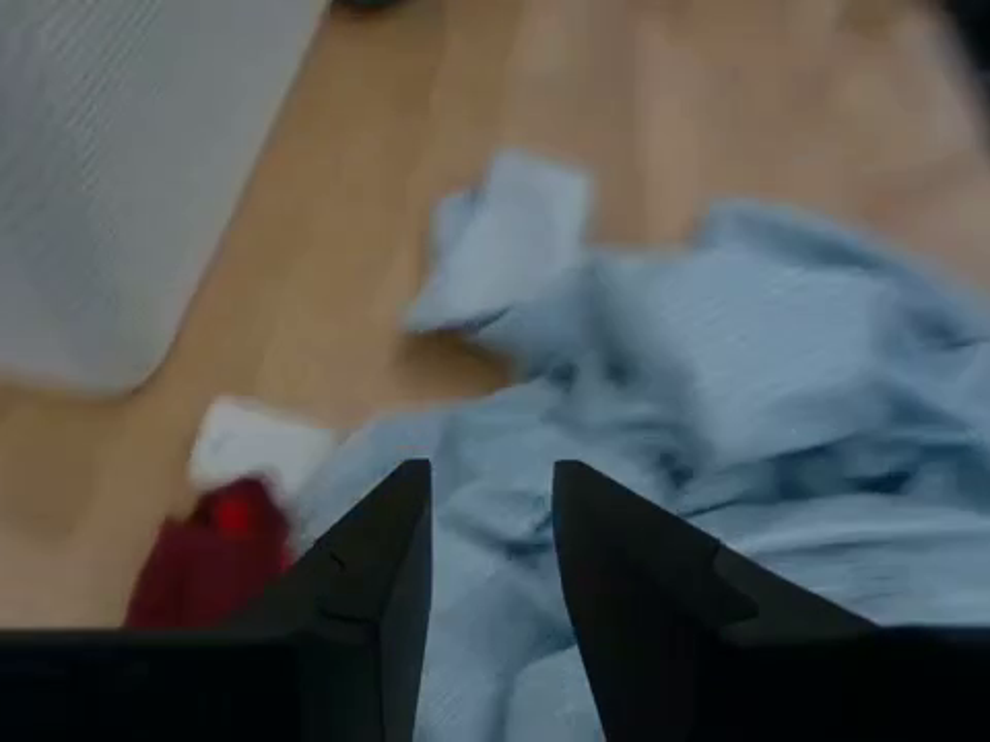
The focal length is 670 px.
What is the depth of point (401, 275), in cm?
30.6
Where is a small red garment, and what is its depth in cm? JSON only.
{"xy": [219, 555], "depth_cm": 19.8}
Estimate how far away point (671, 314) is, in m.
0.216
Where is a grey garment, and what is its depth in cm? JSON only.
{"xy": [780, 380], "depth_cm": 20.3}
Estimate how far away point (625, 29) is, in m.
0.453
